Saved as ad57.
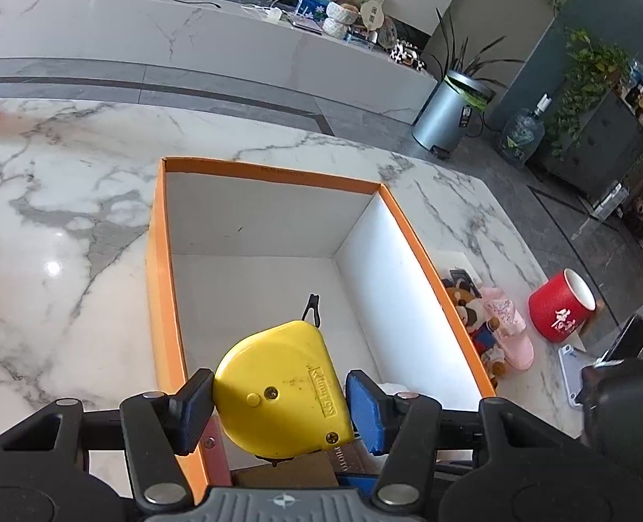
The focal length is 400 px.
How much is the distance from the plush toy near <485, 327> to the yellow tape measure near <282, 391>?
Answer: approx 35.6 centimetres
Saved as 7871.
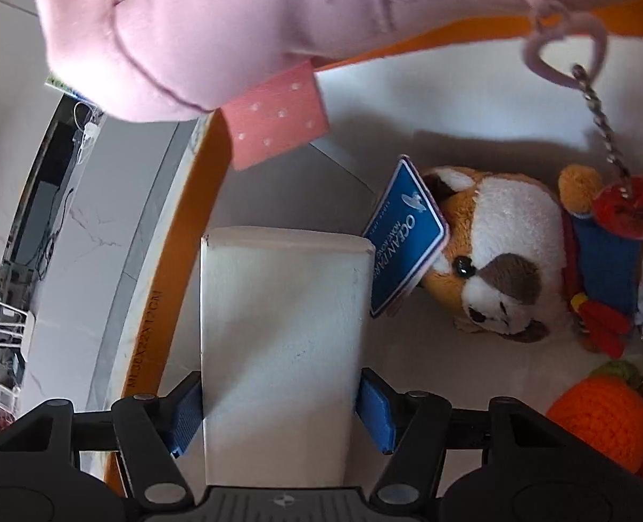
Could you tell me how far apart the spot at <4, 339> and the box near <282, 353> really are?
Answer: 191.4 centimetres
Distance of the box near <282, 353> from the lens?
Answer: Roughly 12.0 centimetres.
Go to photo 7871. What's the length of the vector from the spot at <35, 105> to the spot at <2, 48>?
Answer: It comes to 34.5 centimetres.
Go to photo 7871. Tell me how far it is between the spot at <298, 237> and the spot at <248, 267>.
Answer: 1.7 centimetres or so.
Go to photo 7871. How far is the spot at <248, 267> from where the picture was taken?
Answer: Around 11.4 centimetres.
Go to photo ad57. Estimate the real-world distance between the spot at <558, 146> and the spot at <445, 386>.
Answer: About 299.0 centimetres apart.
